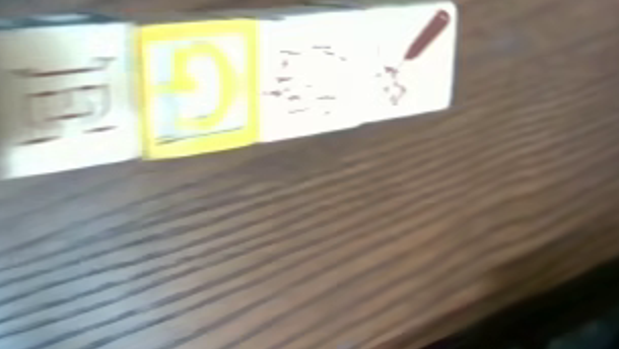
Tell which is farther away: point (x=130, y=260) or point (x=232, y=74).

point (x=130, y=260)

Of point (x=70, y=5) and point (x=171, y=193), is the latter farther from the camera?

yes

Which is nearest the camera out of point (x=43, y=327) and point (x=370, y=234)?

point (x=43, y=327)

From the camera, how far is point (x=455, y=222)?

about 252 millimetres

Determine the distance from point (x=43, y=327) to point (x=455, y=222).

about 150 millimetres

